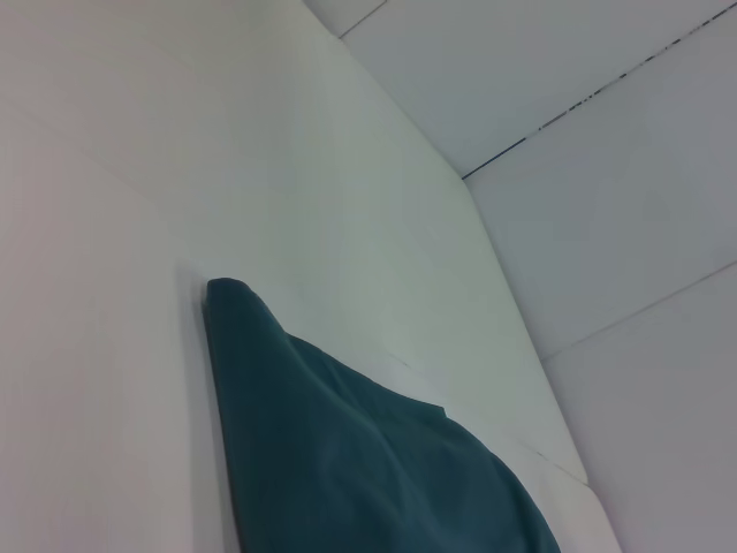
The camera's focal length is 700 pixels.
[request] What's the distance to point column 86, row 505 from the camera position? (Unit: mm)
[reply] 252mm
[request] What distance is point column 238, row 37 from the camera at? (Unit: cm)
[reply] 64.5cm
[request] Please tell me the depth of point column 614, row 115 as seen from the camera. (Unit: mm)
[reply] 1138mm
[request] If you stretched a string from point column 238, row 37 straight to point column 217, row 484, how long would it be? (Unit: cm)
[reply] 45.8cm
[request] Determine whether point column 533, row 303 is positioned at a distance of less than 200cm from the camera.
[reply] Yes
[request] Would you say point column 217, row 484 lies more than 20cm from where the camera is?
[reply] Yes
